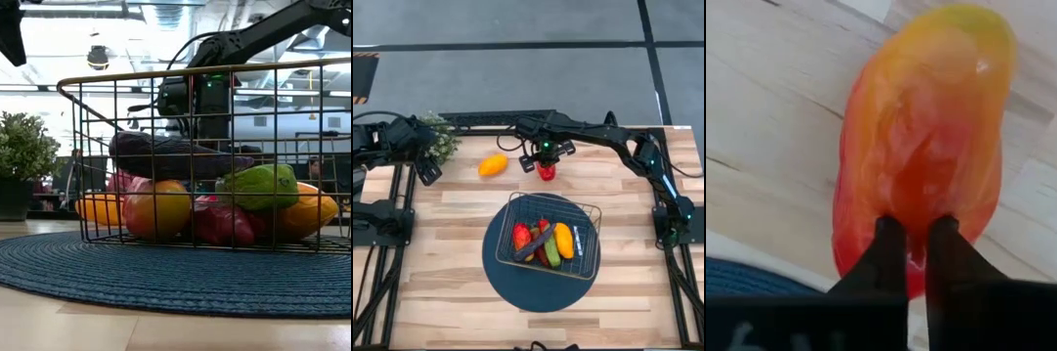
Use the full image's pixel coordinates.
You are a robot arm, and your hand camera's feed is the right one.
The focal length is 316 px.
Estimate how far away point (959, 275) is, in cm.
6.5
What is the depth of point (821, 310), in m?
0.034
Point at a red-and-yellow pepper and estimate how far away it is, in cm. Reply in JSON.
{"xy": [925, 146], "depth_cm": 10.5}
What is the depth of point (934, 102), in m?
0.104
